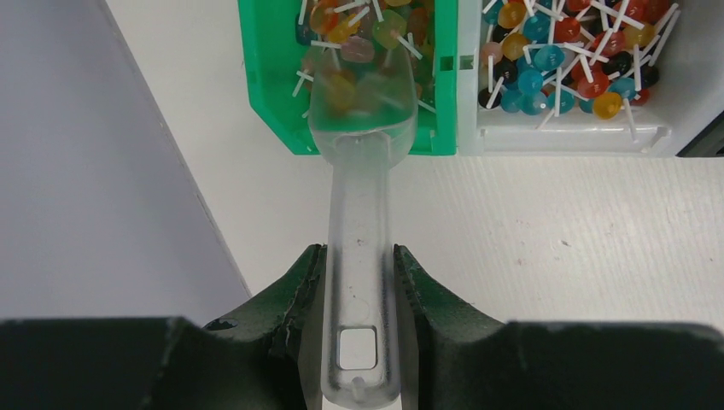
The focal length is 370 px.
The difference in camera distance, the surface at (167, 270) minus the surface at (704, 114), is 19 centimetres.
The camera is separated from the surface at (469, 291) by 32 centimetres.
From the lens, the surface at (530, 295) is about 30 centimetres away.
